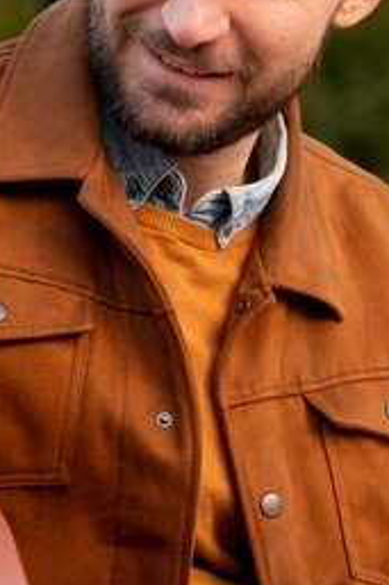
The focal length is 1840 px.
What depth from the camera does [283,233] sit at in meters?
2.45

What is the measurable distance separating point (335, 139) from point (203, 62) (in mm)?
13112

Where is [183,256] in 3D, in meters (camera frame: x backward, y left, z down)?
(-2.43, 0.02, -0.05)

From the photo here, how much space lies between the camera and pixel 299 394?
2411mm

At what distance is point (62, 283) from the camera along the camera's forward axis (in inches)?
90.2

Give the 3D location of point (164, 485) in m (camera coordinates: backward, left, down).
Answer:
(-2.24, 0.04, 0.24)

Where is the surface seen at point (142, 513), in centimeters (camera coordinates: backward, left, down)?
(-225, 6, 27)

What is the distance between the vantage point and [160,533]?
2238 mm

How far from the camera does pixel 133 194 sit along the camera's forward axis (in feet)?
7.95

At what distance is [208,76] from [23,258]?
344mm

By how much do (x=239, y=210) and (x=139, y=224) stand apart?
0.46ft

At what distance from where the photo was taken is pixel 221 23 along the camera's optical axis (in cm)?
236

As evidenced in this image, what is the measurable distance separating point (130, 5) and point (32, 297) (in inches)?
15.8

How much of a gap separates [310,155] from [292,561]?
616mm

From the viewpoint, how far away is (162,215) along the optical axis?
243 centimetres

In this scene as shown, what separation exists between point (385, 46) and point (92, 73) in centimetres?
1385

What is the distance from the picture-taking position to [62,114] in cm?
237

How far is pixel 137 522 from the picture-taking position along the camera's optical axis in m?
2.25
